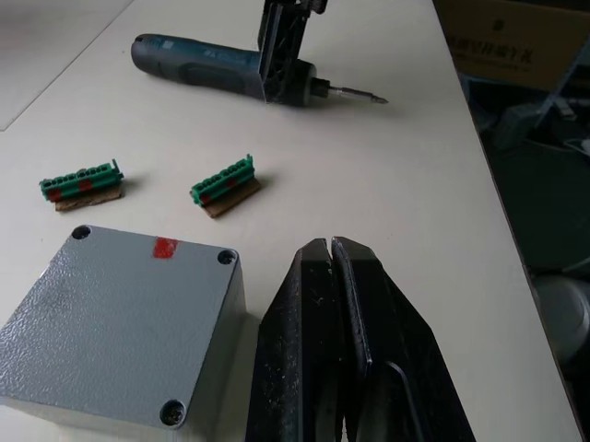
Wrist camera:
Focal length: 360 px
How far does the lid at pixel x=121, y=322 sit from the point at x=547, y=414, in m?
0.196 m
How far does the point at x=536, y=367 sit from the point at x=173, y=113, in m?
0.309 m
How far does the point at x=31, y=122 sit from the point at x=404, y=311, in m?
0.342 m
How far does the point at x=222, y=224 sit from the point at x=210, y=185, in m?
0.026 m
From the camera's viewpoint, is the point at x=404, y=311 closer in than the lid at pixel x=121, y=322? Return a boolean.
True
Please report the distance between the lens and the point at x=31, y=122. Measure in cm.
29.4 cm
